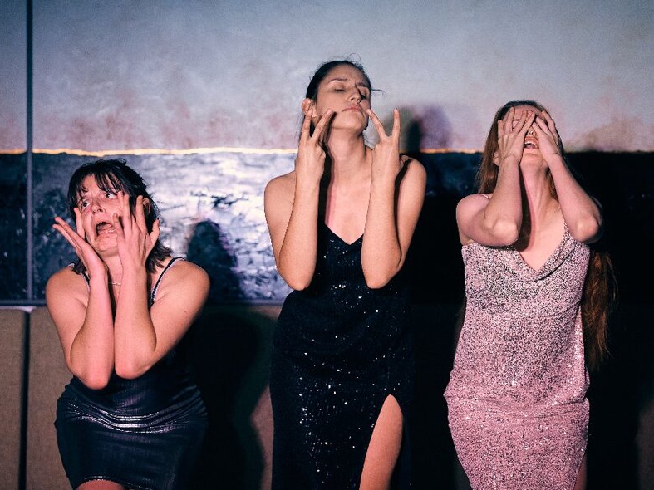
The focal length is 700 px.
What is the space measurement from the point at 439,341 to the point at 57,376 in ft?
4.81

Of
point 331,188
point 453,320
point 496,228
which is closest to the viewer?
point 496,228

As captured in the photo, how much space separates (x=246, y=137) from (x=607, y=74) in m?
1.54

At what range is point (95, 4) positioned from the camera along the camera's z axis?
2.99 m

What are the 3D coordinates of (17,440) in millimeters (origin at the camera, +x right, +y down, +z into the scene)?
(-1168, 739, 2636)

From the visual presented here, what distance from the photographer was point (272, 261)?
117 inches

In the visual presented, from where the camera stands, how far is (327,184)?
83.8 inches

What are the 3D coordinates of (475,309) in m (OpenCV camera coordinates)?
(0.39, 0.17, 1.83)

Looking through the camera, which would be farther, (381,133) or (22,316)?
(22,316)

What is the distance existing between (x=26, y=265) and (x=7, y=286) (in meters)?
0.12

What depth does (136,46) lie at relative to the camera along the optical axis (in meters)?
2.98

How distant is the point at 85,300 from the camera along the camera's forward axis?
2.11 metres

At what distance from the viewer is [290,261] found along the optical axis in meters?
1.92

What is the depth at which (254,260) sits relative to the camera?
295 centimetres

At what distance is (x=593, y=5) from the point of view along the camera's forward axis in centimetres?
295

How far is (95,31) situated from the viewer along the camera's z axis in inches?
118

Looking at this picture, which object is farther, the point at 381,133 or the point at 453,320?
the point at 453,320

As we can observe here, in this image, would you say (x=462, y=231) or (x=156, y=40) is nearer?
(x=462, y=231)

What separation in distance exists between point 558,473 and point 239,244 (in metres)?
1.64

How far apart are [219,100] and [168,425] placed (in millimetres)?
1458

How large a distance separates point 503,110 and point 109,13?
72.6 inches

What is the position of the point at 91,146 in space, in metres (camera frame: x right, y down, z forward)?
(-0.99, -0.42, 2.94)

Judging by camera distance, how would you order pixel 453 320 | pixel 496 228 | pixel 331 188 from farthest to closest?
pixel 453 320 > pixel 331 188 > pixel 496 228
